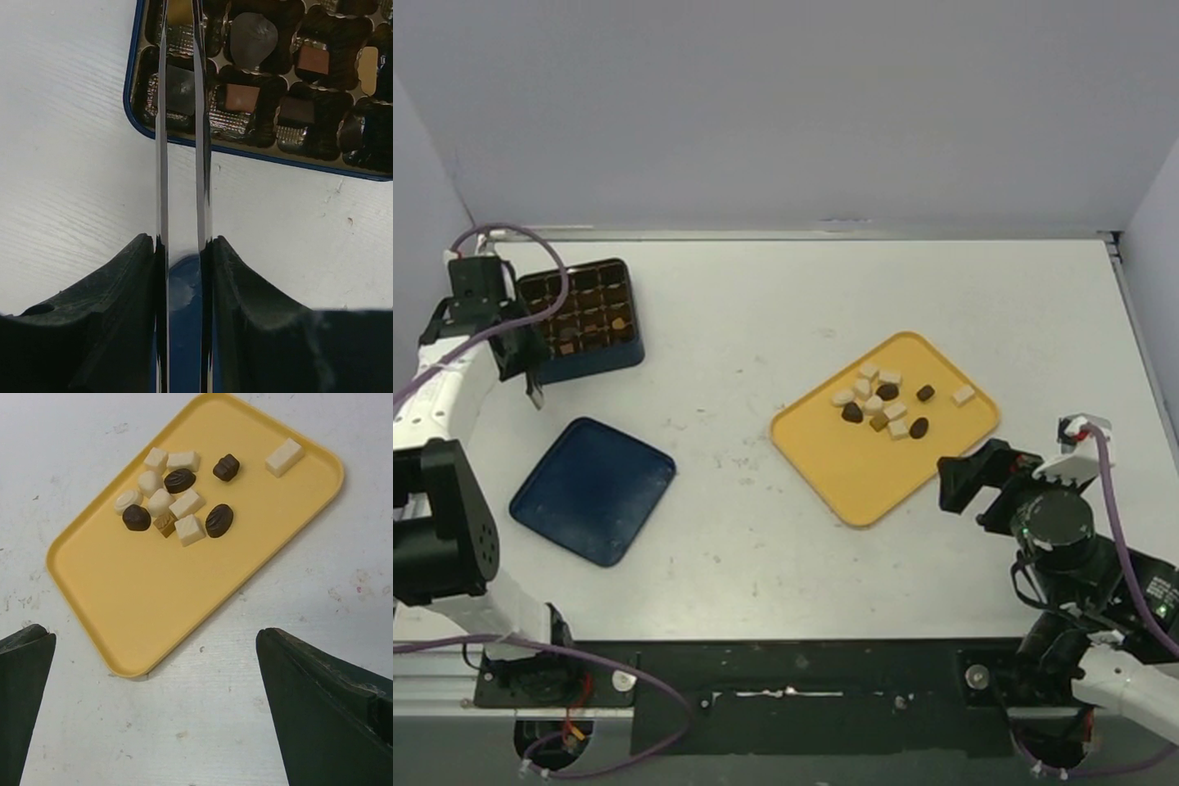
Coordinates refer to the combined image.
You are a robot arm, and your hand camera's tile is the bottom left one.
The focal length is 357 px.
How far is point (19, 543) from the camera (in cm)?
50.7
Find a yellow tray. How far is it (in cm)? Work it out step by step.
Position in the image: (143, 597)
Endpoints: (80, 621), (287, 427)
Size in the image = sqrt((287 - 80)^2 + (621 - 427)^2) = 284 px
Actual size: about 30.9 cm
Distance from the camera = focal length * actual size / size in the image = 357 * 30.9 / 284 = 38.8 cm
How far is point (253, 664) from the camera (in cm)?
32.1
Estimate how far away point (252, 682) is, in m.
0.32
